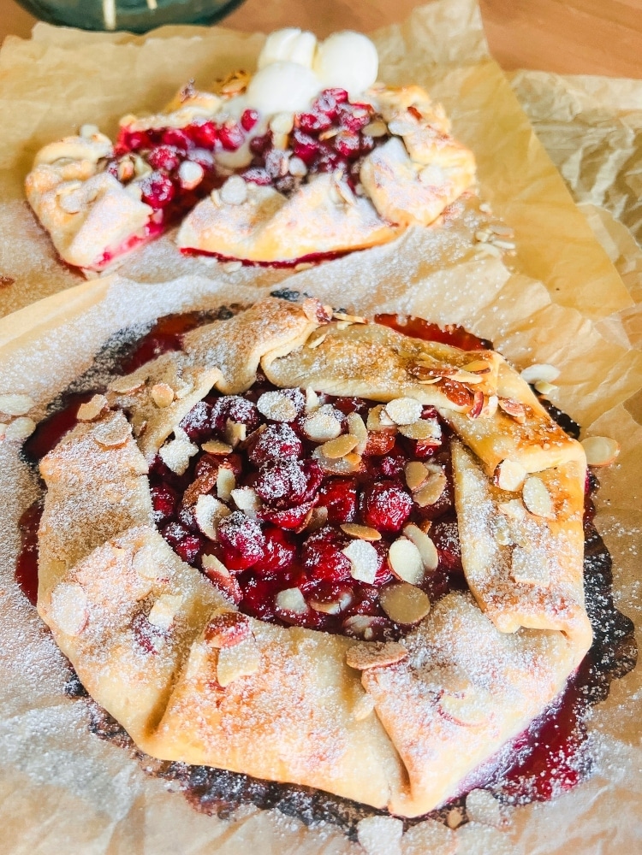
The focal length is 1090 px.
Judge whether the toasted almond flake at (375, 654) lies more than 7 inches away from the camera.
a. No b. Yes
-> b
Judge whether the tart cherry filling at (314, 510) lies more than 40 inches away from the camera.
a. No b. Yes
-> a
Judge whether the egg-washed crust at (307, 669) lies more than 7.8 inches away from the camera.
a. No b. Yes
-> b
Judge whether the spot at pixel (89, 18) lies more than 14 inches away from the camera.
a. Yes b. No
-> a
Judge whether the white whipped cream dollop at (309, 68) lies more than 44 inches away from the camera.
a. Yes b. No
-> b
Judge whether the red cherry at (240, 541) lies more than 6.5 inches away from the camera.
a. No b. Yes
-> b
